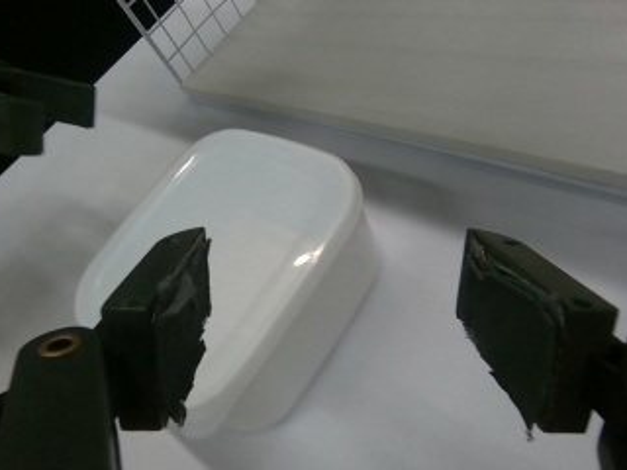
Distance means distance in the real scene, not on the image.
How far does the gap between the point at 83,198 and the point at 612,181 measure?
370 mm

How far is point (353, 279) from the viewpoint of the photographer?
7.88 inches

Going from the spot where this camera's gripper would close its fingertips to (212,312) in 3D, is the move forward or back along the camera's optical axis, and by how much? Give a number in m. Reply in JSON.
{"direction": "forward", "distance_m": 0.051}

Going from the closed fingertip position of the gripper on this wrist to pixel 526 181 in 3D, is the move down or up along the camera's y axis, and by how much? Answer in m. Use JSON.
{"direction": "up", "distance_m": 0.034}

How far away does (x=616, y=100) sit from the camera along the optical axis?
0.674 ft

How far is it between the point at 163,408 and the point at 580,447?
0.15 m

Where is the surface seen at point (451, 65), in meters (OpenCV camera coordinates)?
(0.083, -0.102, 0.259)

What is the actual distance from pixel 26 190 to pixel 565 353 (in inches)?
18.41

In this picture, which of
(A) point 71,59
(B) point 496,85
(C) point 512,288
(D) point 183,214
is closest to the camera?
(C) point 512,288

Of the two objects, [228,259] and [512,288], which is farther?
[228,259]

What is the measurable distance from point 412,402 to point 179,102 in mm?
324

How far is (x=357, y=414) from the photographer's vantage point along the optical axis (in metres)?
0.19

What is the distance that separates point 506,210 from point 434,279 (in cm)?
5.0

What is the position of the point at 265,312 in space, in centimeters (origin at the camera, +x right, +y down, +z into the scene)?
(-1.8, 2.8, 15.4)

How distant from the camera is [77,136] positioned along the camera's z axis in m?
0.42

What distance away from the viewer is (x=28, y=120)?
179 mm

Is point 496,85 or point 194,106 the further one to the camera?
point 194,106

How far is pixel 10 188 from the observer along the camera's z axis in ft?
1.37

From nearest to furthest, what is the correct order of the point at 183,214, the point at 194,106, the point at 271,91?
the point at 183,214 < the point at 271,91 < the point at 194,106

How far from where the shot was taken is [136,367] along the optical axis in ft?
0.23

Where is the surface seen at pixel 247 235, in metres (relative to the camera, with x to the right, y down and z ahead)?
(-0.028, 0.000, 0.179)

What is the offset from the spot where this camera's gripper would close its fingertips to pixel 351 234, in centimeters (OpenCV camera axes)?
(1.1, -0.7, 6.4)

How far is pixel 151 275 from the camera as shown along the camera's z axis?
0.254ft

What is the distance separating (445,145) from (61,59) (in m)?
0.54

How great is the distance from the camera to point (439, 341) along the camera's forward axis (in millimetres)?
191

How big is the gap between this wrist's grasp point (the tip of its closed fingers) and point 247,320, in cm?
5.7

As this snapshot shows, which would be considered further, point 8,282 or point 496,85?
point 8,282
